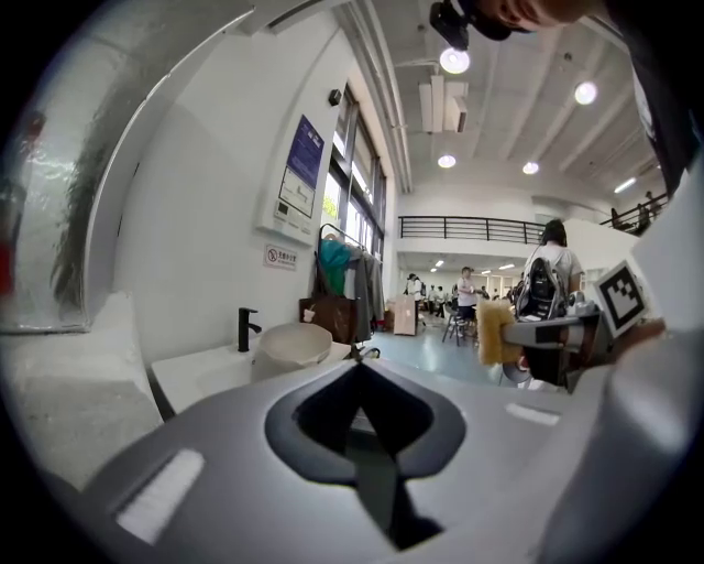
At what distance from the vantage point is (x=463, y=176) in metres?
4.40

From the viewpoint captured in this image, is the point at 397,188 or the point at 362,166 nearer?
the point at 362,166

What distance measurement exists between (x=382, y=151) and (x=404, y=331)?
14.124 ft

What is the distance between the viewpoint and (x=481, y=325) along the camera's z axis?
183mm

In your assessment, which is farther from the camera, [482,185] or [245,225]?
[482,185]

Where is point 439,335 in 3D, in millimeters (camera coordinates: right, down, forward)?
(2099, 1349, 3775)

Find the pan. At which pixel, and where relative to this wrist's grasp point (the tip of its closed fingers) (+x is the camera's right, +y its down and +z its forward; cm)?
(292, 345), offset (-30.4, 24.9, 62.0)

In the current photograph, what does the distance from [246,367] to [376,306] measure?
1.25 metres

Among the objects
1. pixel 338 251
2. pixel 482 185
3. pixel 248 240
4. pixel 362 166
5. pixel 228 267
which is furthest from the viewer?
pixel 482 185

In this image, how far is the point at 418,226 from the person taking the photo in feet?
16.15

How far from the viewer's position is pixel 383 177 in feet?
14.16

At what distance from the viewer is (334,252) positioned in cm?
124.0

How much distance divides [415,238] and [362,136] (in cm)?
321.4

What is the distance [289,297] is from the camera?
98.0 centimetres

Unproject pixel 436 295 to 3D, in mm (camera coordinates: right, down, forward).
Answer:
(2431, 438, 4688)

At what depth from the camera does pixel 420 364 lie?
7.382ft

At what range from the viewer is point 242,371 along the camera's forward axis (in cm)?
51.9

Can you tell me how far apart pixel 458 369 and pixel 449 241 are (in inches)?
151.62
